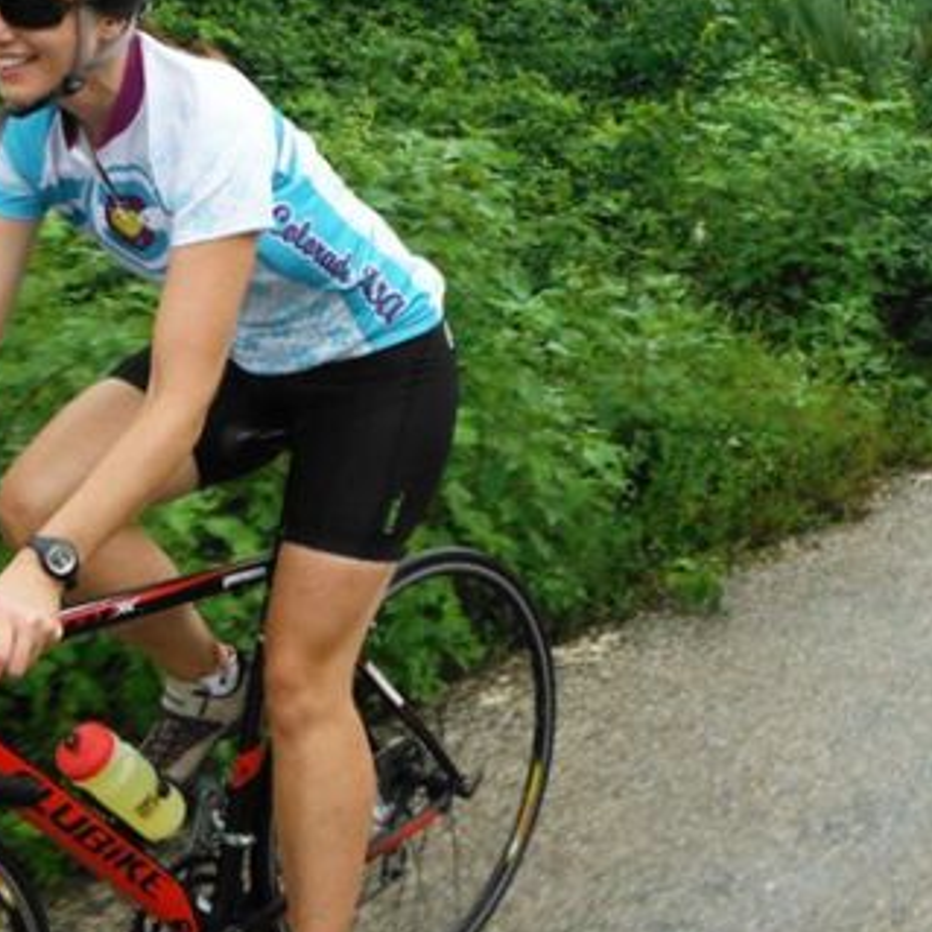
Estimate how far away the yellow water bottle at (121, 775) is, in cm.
273.6
